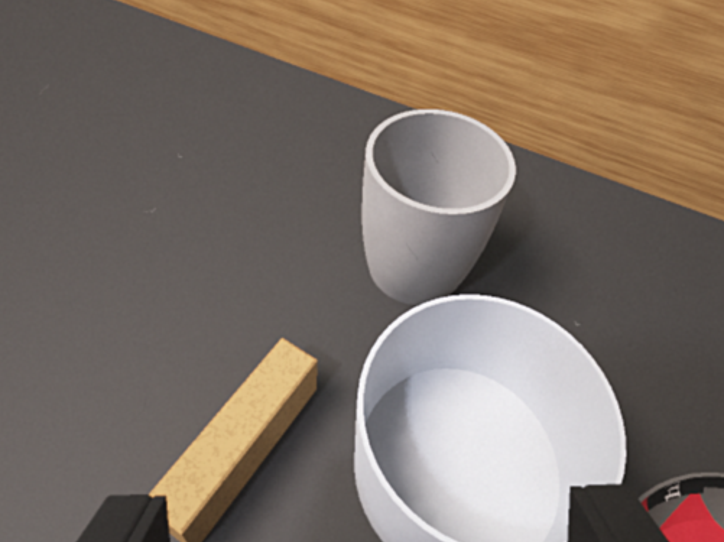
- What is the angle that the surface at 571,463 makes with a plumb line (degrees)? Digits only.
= 3
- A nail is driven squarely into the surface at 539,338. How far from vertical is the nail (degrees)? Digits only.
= 88
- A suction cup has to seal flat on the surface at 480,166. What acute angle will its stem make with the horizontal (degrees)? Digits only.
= 1
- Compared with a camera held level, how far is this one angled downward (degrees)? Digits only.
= 54
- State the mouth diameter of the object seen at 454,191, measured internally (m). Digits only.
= 0.049
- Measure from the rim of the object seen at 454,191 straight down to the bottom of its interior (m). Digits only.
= 0.060
